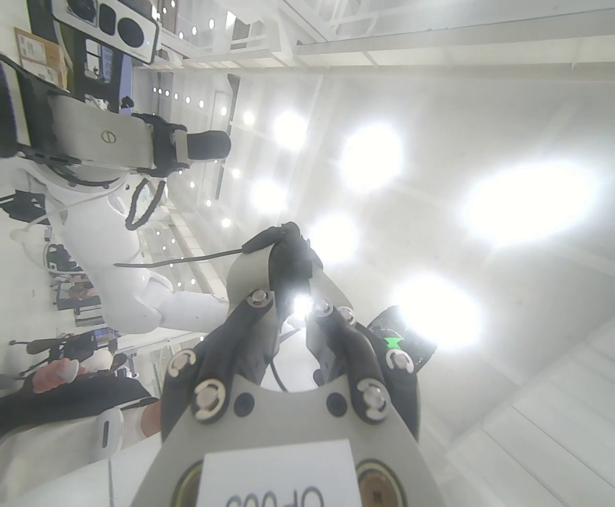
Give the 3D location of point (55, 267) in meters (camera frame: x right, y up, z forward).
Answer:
(-3.923, -0.254, 3.507)

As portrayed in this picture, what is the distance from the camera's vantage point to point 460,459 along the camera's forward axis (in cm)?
418.7

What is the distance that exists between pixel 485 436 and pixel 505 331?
209.2 cm

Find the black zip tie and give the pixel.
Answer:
[182, 260]

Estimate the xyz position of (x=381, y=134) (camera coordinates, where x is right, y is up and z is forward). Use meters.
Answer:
(1.655, 2.266, 4.148)

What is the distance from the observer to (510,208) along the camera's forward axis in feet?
11.747

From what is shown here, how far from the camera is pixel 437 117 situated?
3838 millimetres

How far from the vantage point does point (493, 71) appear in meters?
3.487

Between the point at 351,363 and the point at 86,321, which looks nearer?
the point at 351,363

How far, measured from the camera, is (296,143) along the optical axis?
15.680ft

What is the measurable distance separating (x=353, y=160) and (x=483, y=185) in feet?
7.469

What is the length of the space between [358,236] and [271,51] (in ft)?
14.014

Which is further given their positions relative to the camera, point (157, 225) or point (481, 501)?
point (157, 225)

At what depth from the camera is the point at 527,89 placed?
331.5 centimetres

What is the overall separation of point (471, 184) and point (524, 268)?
5.435 ft

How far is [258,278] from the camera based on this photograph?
11.0 centimetres

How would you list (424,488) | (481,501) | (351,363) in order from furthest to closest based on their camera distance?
1. (481,501)
2. (351,363)
3. (424,488)

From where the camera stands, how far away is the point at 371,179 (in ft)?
13.971
